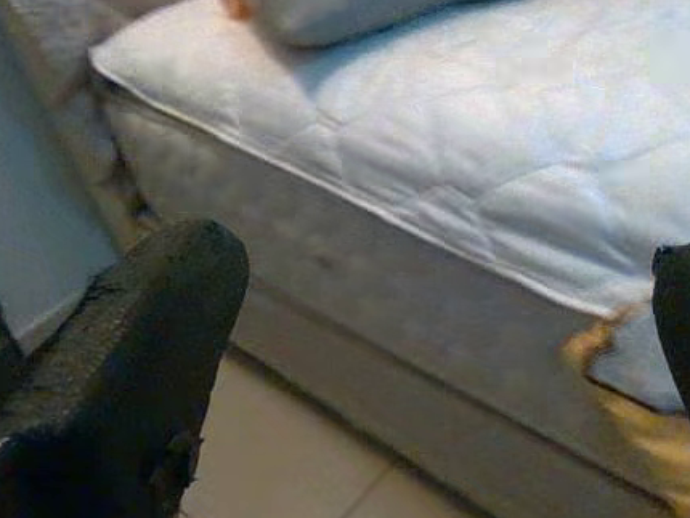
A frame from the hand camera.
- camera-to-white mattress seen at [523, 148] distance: 53.9cm.
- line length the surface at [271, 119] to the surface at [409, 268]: 23.4cm.
